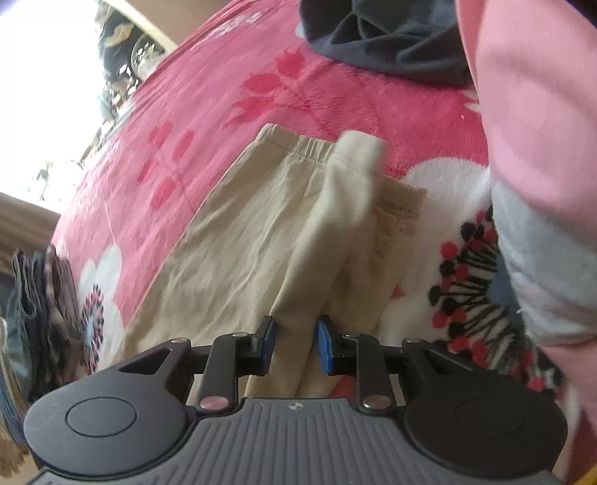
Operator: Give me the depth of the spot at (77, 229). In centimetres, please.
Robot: Approx. 43.4 cm
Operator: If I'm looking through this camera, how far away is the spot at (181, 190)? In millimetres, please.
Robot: Approx. 259 mm
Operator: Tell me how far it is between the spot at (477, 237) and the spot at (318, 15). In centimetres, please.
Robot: Approx. 27.0 cm
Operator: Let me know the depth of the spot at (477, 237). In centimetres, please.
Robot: Approx. 12.5 cm
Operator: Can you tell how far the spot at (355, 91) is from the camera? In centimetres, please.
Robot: Approx. 19.1 cm
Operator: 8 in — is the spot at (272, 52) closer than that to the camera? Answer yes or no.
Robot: No
